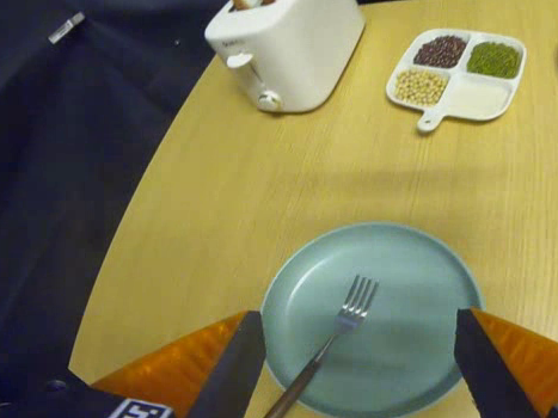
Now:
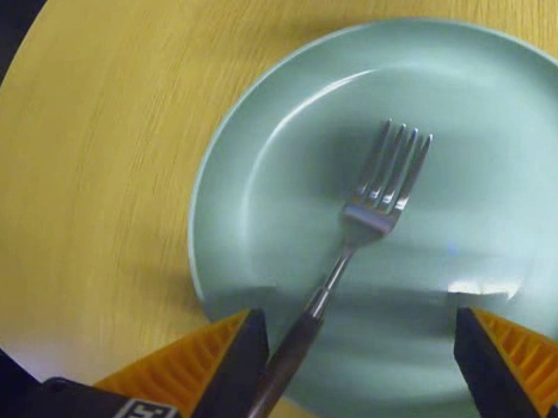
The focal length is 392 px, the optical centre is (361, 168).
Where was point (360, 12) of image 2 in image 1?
[348, 210]
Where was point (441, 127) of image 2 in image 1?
[385, 279]
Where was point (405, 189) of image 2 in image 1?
[366, 307]
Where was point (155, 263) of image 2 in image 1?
hidden
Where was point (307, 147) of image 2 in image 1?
[317, 290]
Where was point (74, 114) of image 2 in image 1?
[182, 260]
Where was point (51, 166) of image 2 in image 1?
[166, 290]
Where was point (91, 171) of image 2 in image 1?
[196, 296]
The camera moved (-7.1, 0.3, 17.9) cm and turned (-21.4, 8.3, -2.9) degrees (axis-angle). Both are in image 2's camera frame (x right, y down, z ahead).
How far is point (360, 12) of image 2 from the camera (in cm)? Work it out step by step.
In image 1: (348, 210)
Lens distortion: too large to triangulate
Depth ≈ 21.6 cm
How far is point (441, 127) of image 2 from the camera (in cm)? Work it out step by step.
In image 1: (385, 279)
Lens distortion: too large to triangulate
Depth ≈ 18.4 cm
